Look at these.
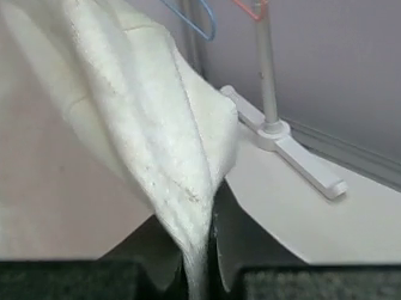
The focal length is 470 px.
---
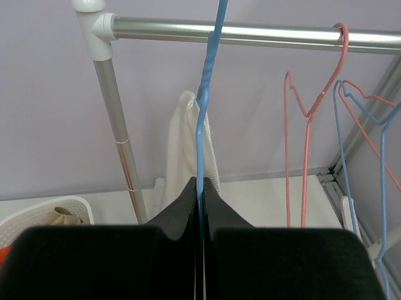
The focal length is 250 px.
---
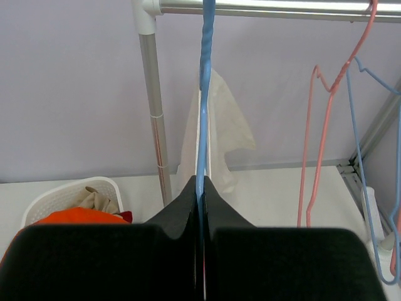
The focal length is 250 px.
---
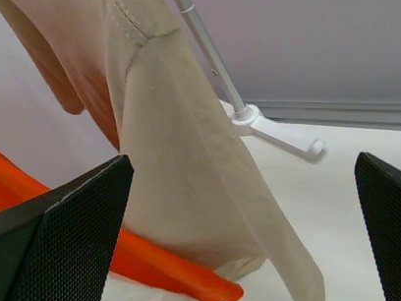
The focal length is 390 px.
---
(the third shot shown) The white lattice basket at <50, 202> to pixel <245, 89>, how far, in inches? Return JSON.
{"result_in": 23.2}

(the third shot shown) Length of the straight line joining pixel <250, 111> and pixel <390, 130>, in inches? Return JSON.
{"result_in": 16.0}

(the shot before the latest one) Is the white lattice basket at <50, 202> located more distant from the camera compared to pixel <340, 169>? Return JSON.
{"result": false}

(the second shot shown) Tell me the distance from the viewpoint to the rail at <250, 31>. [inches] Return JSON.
{"result_in": 8.5}

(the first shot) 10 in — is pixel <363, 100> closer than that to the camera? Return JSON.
{"result": false}

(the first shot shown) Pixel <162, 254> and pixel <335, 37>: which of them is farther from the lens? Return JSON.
{"result": "pixel <335, 37>"}

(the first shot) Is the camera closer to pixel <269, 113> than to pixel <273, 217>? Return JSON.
{"result": false}

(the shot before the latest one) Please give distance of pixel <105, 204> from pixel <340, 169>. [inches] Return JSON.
{"result_in": 28.5}

